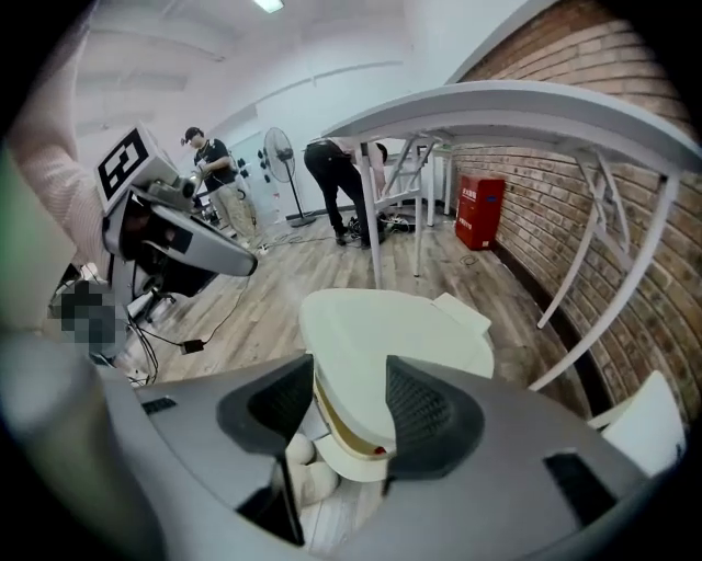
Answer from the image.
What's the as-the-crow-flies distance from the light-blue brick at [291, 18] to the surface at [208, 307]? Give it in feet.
There isn't a light-blue brick in this view.

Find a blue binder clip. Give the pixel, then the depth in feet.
I can't answer that: there isn't a blue binder clip in the photo.

